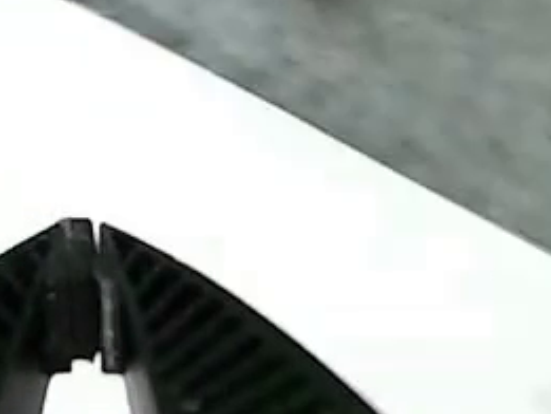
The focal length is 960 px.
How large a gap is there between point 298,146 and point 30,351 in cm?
8.2

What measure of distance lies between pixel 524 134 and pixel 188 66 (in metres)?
0.067

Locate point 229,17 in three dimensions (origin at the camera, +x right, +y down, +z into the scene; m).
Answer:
(-0.008, -0.034, 0.171)

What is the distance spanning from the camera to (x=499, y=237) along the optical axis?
19.5 cm

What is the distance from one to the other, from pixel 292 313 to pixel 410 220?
0.096 ft

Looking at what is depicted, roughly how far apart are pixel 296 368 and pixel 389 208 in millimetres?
89

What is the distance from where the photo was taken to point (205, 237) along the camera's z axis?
18.4cm

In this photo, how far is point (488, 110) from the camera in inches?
7.46

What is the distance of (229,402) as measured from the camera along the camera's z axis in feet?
0.320

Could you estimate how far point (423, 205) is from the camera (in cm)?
18.9

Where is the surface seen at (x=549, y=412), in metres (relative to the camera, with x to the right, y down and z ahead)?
(0.055, 0.041, 0.213)

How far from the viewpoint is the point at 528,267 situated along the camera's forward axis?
0.199m

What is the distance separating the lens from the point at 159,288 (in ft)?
0.380

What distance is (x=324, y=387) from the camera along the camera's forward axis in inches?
3.94

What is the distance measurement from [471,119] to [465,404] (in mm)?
60

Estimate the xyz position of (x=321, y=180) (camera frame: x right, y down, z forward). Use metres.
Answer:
(0.009, -0.005, 0.183)

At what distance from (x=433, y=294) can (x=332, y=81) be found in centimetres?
4.7

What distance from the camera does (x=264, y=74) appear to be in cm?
17.7
